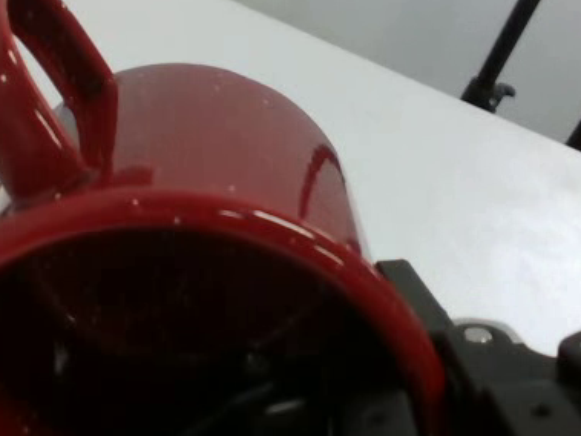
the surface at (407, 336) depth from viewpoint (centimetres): 14.0
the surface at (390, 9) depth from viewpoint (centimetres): 117.0
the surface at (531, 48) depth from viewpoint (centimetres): 112.7
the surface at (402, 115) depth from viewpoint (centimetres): 70.5
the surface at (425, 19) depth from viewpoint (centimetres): 116.4
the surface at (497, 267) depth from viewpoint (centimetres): 59.3
